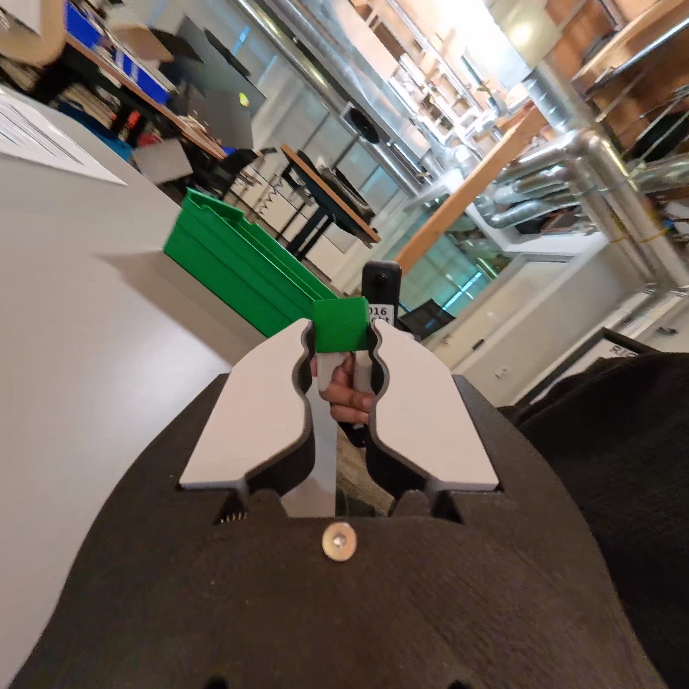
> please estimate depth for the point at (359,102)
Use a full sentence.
The point at (359,102) is at a depth of 463.6 cm.
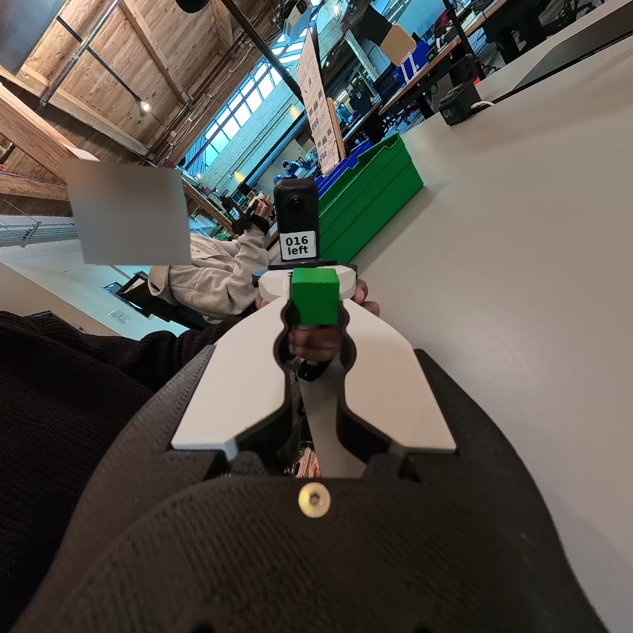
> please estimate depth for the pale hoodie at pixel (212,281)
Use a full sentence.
The pale hoodie at pixel (212,281) is at a depth of 103.7 cm.
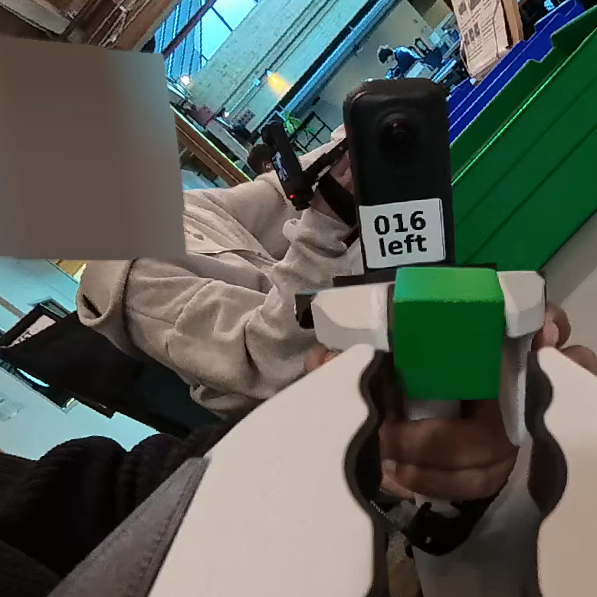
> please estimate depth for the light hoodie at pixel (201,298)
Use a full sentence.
The light hoodie at pixel (201,298) is at a depth of 107.4 cm.
